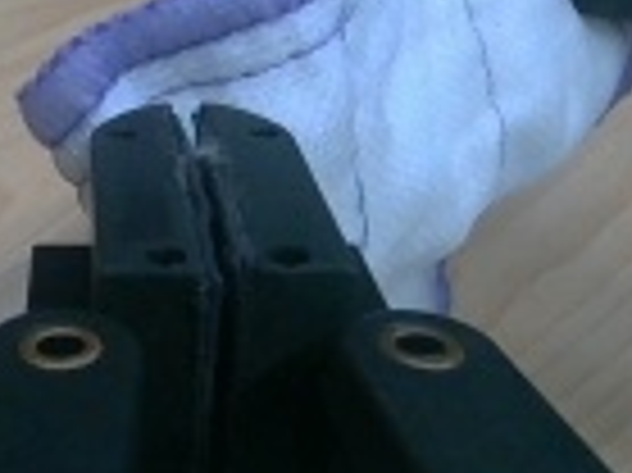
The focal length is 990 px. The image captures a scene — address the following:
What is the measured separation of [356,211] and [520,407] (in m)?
0.061

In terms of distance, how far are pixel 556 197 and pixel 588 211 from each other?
0.034 feet

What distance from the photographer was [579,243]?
0.326 meters

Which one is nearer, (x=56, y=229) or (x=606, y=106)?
(x=606, y=106)

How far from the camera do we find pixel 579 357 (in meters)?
0.293

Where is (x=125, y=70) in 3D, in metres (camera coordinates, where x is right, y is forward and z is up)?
(-0.019, 0.097, 0.017)

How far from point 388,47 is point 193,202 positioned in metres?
0.055

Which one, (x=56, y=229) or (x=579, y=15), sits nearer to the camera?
(x=579, y=15)

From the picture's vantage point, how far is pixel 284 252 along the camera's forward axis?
82 millimetres

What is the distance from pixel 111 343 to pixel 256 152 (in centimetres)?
3.0

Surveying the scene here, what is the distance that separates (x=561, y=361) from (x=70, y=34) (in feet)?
0.580

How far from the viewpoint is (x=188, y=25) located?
0.101 m

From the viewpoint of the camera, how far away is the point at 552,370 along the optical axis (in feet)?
0.938

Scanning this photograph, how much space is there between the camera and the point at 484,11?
0.155 meters

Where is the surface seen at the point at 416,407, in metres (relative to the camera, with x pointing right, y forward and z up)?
(0.006, 0.069, -0.011)

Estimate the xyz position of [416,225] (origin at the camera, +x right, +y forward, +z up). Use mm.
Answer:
(13, 140, 2)

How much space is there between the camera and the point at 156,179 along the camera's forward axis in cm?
8.8

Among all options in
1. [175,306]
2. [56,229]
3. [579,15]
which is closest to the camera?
[175,306]

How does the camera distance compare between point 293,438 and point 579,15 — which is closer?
point 293,438

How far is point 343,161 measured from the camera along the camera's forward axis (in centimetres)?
12.4

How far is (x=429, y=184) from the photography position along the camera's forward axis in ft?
0.459

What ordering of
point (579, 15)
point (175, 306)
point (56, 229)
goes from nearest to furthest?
point (175, 306) < point (579, 15) < point (56, 229)

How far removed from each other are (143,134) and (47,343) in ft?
0.092
